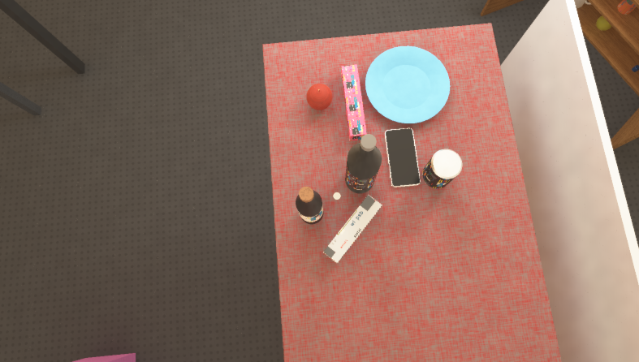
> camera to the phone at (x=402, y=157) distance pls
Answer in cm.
112.9
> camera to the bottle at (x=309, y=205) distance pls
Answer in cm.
93.4
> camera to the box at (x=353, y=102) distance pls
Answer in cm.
113.9
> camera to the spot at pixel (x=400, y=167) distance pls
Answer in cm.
112.3
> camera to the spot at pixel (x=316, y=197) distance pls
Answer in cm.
94.6
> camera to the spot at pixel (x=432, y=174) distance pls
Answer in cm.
103.8
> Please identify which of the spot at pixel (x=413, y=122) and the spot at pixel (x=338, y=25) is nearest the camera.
spot at pixel (x=413, y=122)
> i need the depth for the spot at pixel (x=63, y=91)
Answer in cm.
216.3
